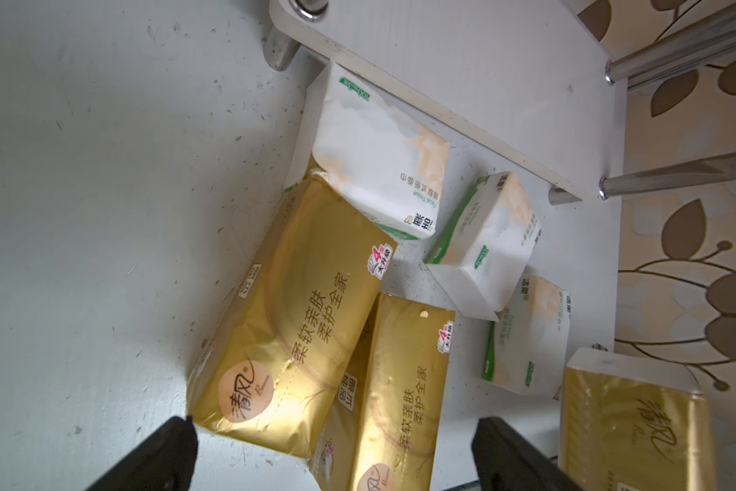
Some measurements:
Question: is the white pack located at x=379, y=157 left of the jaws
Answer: No

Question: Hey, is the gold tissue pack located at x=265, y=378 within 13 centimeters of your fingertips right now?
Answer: Yes

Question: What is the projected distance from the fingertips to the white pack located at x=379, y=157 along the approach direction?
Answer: 18.2 centimeters

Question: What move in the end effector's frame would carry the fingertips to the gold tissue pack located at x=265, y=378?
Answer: 4.1 centimeters left; 4.3 centimeters down; 6.1 centimeters forward

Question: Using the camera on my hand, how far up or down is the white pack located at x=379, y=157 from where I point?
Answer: 5.3 centimeters up

